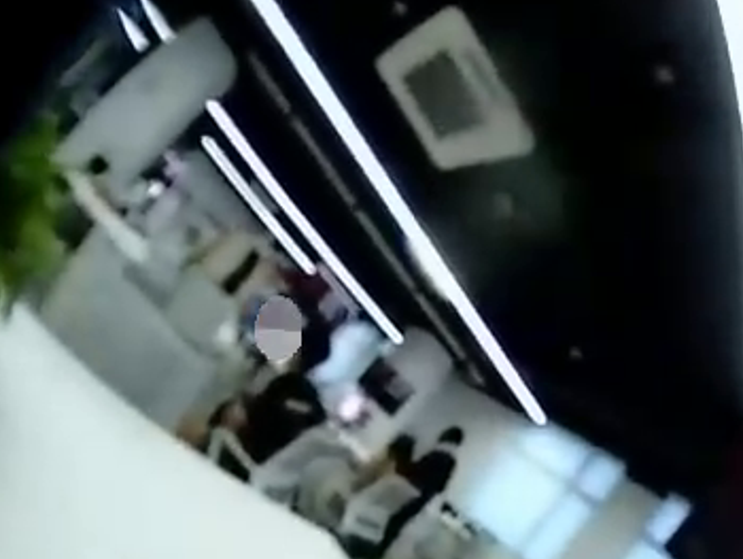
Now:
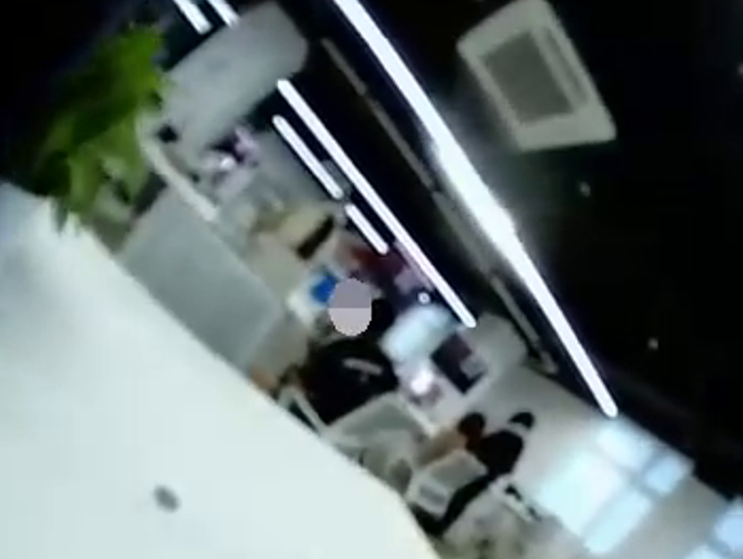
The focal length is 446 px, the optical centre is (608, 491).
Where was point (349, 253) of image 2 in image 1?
[277, 276]
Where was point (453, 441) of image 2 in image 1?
[385, 465]
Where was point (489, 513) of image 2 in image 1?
[426, 534]
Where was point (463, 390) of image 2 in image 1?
[392, 411]
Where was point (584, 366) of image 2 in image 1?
[511, 378]
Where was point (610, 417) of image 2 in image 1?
[540, 425]
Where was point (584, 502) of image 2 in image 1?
[520, 513]
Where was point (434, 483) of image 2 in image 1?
[369, 509]
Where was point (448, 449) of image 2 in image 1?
[381, 473]
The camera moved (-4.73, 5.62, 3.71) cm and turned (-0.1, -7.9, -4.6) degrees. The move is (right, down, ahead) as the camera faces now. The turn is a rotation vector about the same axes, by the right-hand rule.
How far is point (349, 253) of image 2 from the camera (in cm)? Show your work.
Same point in image 1: (277, 276)
Lens distortion: too large to triangulate
Depth by eye ≈ 410.0 cm
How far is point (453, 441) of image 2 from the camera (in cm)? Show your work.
Same point in image 1: (385, 465)
Lens distortion: too large to triangulate
Depth by eye ≈ 290.8 cm
